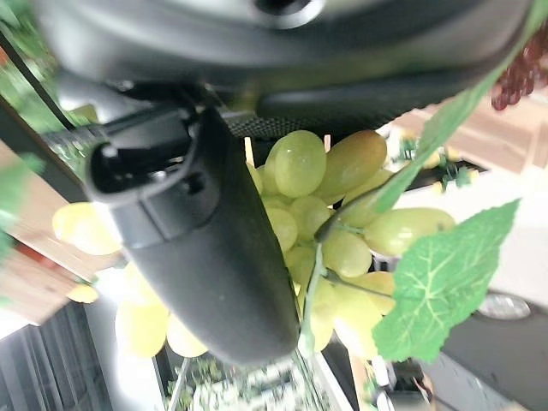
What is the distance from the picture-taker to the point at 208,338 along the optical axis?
0.229 ft

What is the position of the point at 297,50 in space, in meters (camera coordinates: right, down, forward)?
(0.004, -0.028, 0.045)

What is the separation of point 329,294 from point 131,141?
3.51 inches

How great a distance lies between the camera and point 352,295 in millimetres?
108

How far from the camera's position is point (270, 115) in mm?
61

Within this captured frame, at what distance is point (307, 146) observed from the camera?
9.7cm

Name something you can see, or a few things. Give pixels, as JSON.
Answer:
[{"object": "green leaf", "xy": [437, 296]}]

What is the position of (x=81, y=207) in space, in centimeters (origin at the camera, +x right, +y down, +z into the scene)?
(-6.9, -0.2, 9.3)

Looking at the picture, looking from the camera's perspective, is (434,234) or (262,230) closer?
(262,230)

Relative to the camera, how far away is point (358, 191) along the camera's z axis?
0.115 metres

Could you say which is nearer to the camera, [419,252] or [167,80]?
[167,80]

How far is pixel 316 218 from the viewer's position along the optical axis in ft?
0.355

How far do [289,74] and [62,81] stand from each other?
0.149 feet

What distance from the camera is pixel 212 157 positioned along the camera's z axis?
0.169 ft

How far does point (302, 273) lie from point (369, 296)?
31 millimetres

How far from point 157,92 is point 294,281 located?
0.078 metres

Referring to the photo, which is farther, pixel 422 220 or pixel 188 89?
pixel 422 220

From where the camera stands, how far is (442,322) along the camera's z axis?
10.7cm
